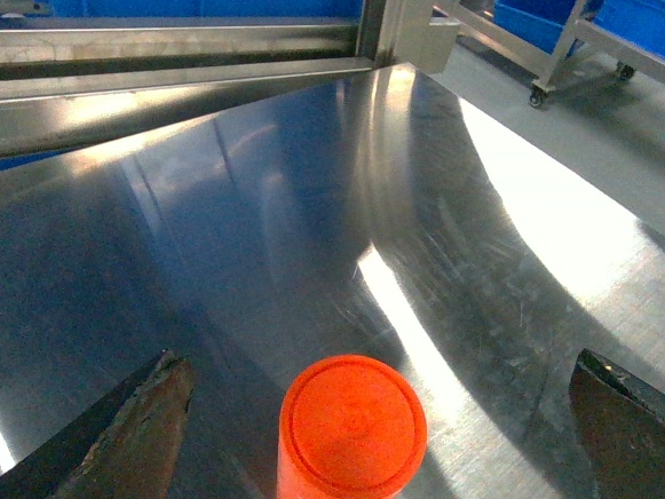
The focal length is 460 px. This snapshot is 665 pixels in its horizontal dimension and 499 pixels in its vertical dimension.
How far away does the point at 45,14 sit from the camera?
0.389m

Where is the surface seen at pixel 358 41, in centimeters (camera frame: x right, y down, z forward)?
(2.9, -23.3, 51.8)

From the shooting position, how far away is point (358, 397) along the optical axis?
0.493 feet

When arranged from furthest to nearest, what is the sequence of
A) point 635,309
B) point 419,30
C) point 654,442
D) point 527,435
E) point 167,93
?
point 419,30, point 167,93, point 635,309, point 527,435, point 654,442

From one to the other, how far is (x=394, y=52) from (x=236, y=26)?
17.7cm

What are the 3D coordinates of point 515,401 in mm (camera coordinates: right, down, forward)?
(103, 86, 252)

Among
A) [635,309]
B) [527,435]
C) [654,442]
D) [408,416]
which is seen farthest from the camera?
[635,309]

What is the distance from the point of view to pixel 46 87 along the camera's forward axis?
14.14 inches

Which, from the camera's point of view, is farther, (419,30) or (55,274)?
(419,30)

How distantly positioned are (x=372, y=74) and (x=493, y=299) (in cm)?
31.3

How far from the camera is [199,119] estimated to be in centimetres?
40.5

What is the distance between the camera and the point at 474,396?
0.823ft

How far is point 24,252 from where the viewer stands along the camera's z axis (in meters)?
0.288

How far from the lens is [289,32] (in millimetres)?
482

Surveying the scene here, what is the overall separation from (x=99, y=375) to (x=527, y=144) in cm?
41.6

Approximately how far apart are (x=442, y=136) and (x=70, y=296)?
0.343 meters

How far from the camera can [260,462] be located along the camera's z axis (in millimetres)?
211

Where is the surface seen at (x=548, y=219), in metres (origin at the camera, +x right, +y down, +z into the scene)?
(0.177, -0.025, 0.372)

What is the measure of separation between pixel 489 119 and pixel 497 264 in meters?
0.214

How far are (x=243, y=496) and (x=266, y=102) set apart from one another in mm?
348

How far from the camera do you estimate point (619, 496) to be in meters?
0.082

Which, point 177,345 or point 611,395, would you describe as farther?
point 177,345

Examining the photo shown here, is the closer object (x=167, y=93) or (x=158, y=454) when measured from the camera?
(x=158, y=454)
